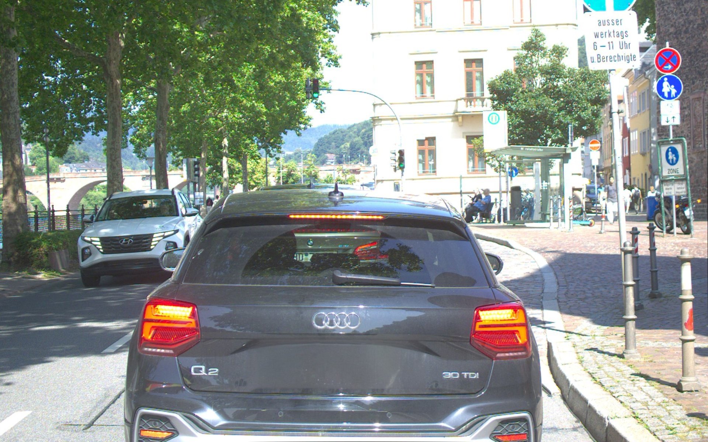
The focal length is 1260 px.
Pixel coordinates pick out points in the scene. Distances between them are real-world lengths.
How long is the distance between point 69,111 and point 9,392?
1592 inches

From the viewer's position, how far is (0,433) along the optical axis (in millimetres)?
7955

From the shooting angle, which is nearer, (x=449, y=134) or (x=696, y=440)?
(x=696, y=440)

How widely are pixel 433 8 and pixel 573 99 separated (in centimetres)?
2693

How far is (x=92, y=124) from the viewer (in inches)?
1878

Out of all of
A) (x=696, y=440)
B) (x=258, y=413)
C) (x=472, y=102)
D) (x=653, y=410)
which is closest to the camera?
(x=258, y=413)

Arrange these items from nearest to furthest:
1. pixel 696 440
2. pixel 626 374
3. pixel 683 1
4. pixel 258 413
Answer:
pixel 258 413, pixel 696 440, pixel 626 374, pixel 683 1

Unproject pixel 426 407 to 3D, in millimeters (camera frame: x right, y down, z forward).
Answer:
(296, 752, 5002)

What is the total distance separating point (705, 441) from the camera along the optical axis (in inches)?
265

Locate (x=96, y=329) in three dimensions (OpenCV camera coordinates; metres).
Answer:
(-2.89, 1.28, 14.34)

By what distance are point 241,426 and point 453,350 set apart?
874mm

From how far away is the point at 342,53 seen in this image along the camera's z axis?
4893cm

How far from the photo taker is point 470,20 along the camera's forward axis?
6856 cm

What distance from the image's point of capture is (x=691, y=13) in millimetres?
52543

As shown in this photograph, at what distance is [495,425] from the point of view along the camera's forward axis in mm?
4882

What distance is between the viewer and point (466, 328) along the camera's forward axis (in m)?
5.14

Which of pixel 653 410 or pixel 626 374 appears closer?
pixel 653 410

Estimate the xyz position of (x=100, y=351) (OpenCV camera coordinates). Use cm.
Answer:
(-238, 127, 1197)

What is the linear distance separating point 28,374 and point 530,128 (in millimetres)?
33738

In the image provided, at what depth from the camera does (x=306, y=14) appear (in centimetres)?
3766

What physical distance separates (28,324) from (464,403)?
11.4m

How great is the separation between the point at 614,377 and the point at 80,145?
45.5 metres
